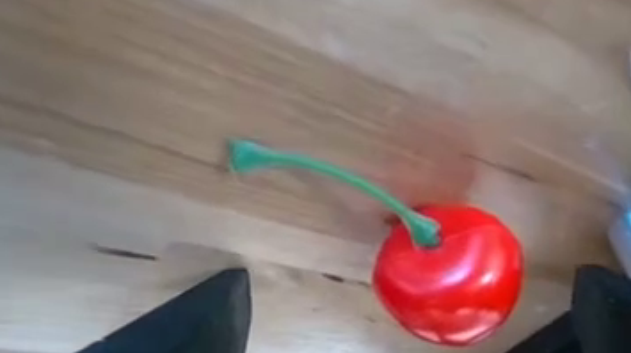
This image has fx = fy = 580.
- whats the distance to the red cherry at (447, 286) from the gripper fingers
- 9 millimetres
